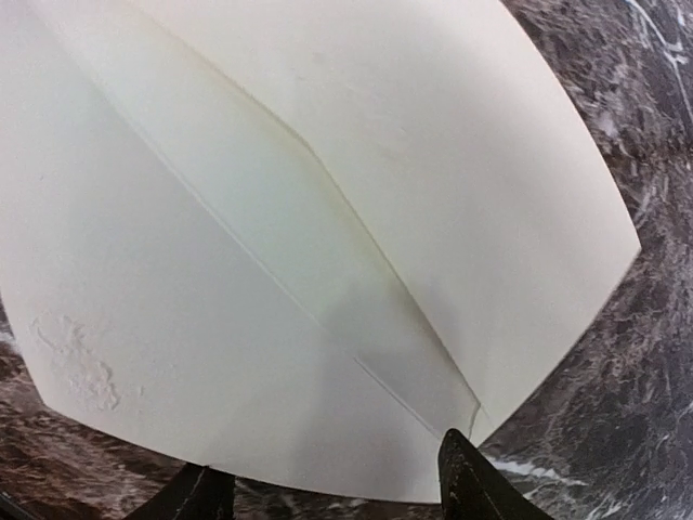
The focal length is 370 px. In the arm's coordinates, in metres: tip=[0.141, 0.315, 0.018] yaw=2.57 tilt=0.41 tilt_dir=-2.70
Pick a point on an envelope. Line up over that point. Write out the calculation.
Envelope: pixel (293, 239)
Going straight down, the gripper lands at: (333, 437)
Error right in the picture ≈ -0.010 m
Error up in the picture ≈ 0.058 m
Picture right, in the arm's axes = (cos(yaw), sin(yaw)) = (cos(2.57), sin(2.57)) = (-0.841, 0.541)
Picture up, in the arm's axes = (-sin(yaw), cos(yaw)) = (-0.541, -0.841)
Move = error right × picture right + error up × picture up = -0.010 × (-0.841, 0.541) + 0.058 × (-0.541, -0.841) = (-0.023, -0.054) m
Goal = tip + move = (0.141, 0.315) + (-0.023, -0.054) = (0.118, 0.261) m
Distance to move = √((-0.023)² + (-0.054)²) = 0.059 m
Lined up to begin with (within 0.02 m)? 0.059 ≥ 0.02, so no
